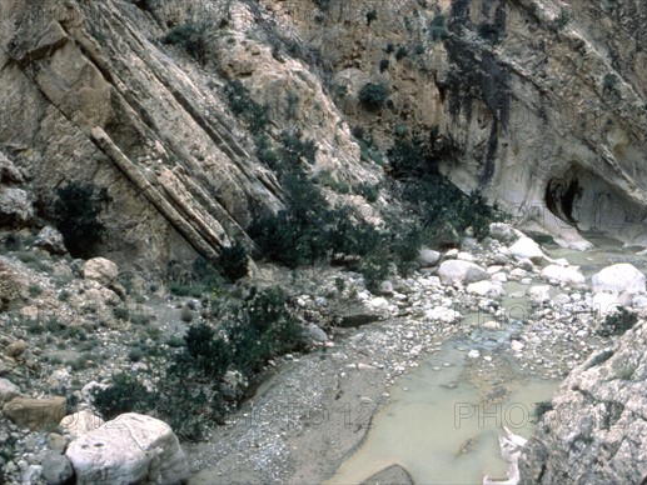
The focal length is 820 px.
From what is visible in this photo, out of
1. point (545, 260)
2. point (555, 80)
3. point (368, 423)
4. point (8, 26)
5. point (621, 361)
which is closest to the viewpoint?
point (621, 361)

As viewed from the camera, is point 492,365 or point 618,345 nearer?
point 618,345

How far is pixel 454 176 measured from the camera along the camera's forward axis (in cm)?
2981

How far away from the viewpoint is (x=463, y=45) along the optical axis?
97.6 feet

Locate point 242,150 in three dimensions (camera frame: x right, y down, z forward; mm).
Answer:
(-2067, -2337, 20742)

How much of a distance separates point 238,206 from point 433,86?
1284 cm

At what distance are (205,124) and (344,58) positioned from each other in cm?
1092

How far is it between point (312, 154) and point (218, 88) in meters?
3.22

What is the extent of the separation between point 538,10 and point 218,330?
19.9 meters

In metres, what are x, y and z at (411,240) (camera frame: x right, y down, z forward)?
(2.39, -0.05, 22.26)

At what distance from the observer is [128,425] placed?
10392mm

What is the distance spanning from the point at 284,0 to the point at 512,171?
1010 cm

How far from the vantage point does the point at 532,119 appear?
96.1 feet

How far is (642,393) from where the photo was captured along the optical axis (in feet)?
28.9

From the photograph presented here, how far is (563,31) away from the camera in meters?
29.0

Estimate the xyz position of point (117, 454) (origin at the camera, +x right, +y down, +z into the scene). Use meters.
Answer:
(-2.51, 2.57, 9.91)

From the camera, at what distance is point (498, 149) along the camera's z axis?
2948 cm

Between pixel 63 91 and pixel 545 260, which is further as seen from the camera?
pixel 545 260

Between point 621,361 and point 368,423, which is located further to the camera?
point 368,423

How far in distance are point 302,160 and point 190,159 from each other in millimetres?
5126

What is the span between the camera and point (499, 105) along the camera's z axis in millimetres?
29476

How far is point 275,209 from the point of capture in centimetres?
2025

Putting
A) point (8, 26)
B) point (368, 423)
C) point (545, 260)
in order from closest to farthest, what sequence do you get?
1. point (368, 423)
2. point (8, 26)
3. point (545, 260)
